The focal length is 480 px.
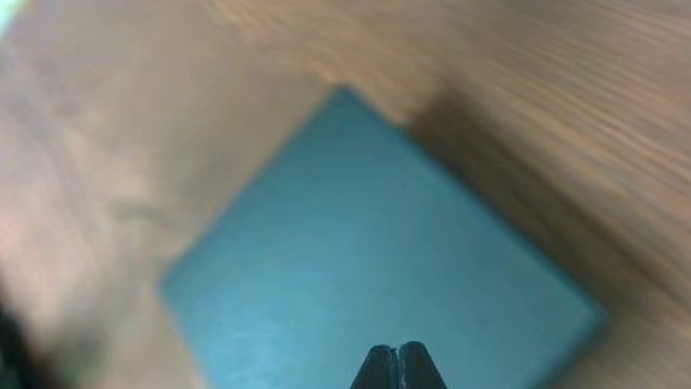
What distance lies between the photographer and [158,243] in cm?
46.2

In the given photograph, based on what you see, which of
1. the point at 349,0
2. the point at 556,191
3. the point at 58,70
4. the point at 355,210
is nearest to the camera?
the point at 355,210

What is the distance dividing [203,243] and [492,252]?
0.609 feet

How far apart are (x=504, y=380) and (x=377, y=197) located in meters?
0.11

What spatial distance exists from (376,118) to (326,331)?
0.13 meters

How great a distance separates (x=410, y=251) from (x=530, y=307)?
0.07 meters

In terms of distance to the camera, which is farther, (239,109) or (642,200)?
(239,109)

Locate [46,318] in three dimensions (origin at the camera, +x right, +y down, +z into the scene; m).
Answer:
(-0.297, 0.124, 0.507)

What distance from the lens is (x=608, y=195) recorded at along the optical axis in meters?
0.28

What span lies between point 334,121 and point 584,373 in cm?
20.7

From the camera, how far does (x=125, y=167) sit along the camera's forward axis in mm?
523

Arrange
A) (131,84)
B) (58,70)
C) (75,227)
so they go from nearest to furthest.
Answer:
(75,227), (131,84), (58,70)

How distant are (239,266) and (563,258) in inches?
7.76

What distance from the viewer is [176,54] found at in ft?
1.79

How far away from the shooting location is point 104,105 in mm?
582

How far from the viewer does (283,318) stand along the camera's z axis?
26.8cm

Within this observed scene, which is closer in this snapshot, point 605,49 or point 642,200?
point 642,200

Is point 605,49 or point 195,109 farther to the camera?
point 195,109

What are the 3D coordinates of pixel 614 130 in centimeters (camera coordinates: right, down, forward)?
(17.1, -4.1, 29.3)

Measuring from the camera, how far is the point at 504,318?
21.0cm

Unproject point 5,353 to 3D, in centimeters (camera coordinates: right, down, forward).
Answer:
(-33.2, 15.7, 49.9)

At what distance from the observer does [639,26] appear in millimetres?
306

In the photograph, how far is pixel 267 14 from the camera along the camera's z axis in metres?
0.49
